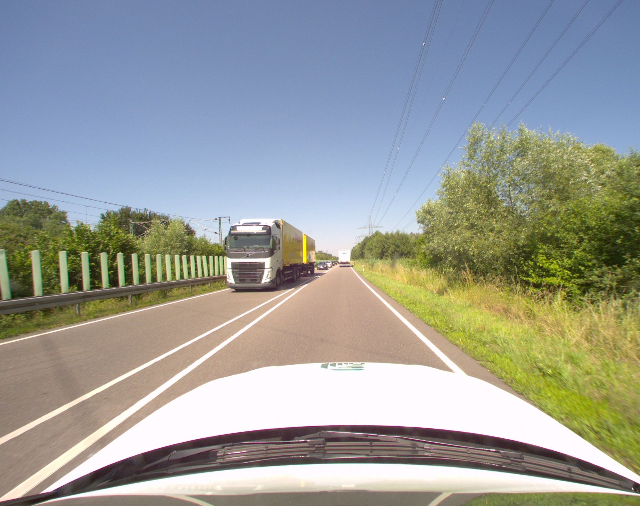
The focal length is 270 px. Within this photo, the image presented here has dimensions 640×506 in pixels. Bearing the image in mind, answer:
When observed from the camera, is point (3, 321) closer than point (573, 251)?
No

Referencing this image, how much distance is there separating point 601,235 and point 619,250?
0.51 metres

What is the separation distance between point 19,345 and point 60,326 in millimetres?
2164

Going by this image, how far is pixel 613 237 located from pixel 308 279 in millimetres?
18284

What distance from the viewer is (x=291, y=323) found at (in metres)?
6.63

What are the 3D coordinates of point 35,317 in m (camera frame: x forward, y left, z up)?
(9.33, 9.01, -2.04)

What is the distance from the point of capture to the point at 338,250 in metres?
62.0

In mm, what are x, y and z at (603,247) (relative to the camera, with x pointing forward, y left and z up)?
(6367, -7130, 148)

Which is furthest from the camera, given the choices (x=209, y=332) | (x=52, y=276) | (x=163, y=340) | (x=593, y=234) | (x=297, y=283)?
(x=297, y=283)

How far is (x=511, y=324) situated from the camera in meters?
5.75

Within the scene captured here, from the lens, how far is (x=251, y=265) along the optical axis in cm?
1518

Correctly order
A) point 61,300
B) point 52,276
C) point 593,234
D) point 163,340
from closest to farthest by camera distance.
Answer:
point 163,340 < point 593,234 < point 61,300 < point 52,276

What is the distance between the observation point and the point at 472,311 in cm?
709

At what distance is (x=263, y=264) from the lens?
15.0 m

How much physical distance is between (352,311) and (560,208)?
7.15 m

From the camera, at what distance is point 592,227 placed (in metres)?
6.80

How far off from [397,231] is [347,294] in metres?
36.1

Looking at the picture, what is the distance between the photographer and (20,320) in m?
8.90

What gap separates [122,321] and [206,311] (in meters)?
2.06

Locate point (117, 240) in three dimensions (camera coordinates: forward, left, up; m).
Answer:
(13.52, 9.41, 0.55)

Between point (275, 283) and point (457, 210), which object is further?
point (275, 283)

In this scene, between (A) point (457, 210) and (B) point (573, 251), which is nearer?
(B) point (573, 251)

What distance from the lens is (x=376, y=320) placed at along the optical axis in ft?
22.1
